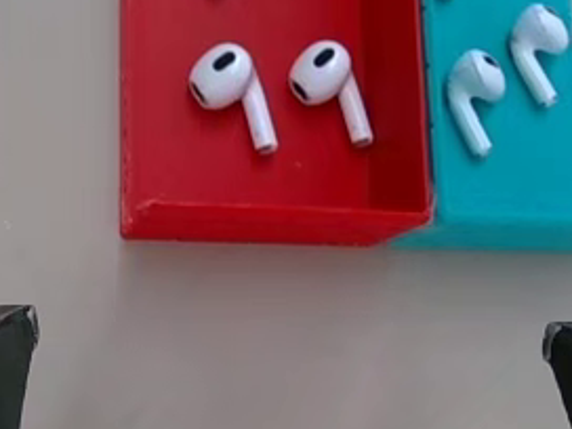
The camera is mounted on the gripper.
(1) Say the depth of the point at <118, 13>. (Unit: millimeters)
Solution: I'd estimate 223 mm.
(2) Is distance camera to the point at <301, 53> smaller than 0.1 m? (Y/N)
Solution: N.
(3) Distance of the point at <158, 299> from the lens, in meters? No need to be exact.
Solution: Close to 0.21 m.
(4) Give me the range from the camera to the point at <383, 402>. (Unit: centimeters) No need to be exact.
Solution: 22 cm from the camera.
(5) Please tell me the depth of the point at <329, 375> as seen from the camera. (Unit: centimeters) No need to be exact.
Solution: Somewhere near 22 cm.
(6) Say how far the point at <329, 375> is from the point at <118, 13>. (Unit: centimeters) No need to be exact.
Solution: Estimated: 11 cm.
